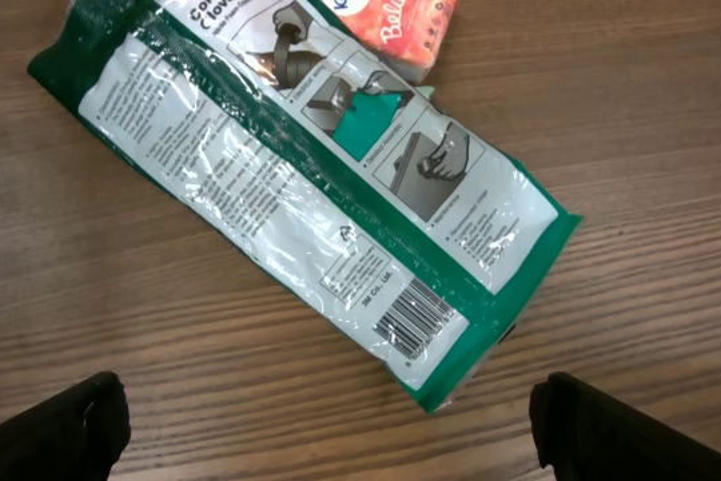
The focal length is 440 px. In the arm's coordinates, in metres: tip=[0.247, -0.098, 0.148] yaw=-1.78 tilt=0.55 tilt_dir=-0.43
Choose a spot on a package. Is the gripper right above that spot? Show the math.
Package: pixel (405, 226)
Spot straight below the gripper: (298, 319)
Gap right in the image ≈ 0.052 m
Gap up in the image ≈ 0.052 m
Image right, in the arm's axes = (cos(yaw), sin(yaw)) = (cos(-1.78), sin(-1.78)) = (-0.208, -0.978)
Image up, in the arm's axes = (-sin(yaw), cos(yaw)) = (0.978, -0.208)
Move = gap right × image right + gap up × image up = 0.052 × (-0.208, -0.978) + 0.052 × (0.978, -0.208) = (0.040, -0.062) m
Goal = tip + move = (0.247, -0.098) + (0.040, -0.062) = (0.287, -0.160) m
Distance to move = √(0.040² + (-0.062)²) = 0.074 m
Lined up (within 0.02 m)? 0.074 ≥ 0.02, so no
